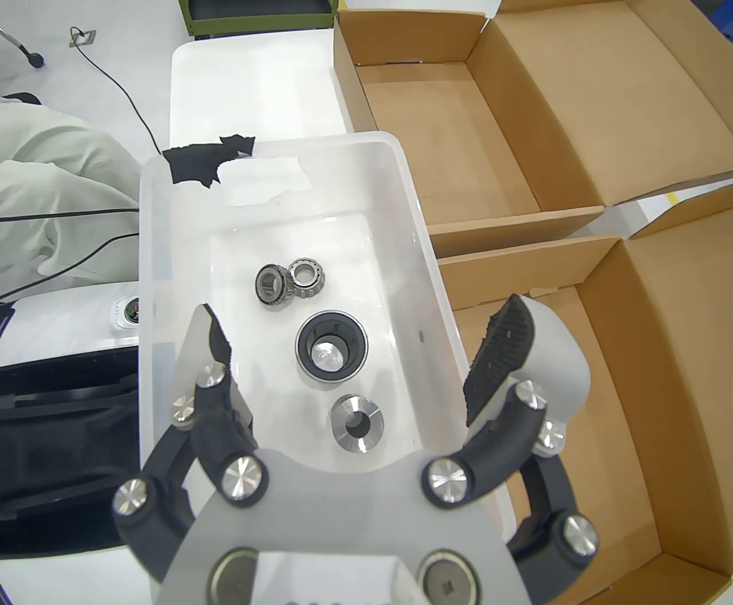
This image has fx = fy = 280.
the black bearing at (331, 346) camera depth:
25.6 centimetres
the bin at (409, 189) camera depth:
20.3 centimetres
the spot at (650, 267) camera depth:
22.8 centimetres
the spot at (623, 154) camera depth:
26.4 centimetres
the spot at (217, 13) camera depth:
106.9 centimetres
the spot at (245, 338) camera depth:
25.1 centimetres
